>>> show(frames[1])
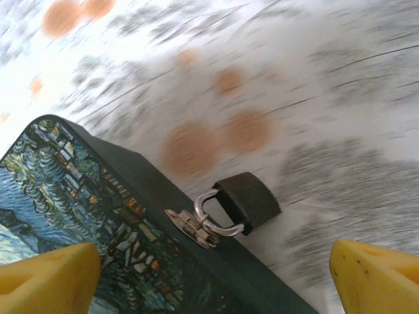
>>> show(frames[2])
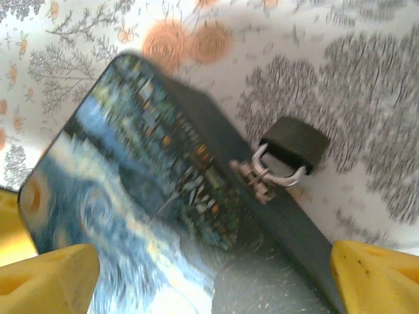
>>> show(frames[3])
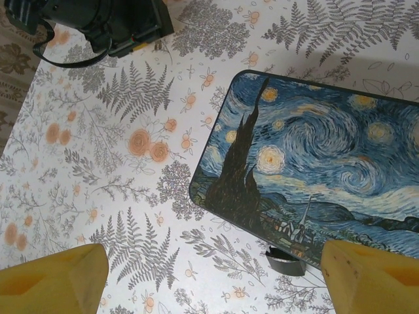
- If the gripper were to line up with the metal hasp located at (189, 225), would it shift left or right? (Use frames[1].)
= left
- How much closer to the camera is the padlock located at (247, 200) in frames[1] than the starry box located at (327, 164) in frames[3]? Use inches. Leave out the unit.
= 1.7
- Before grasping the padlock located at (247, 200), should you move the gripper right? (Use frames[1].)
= Yes
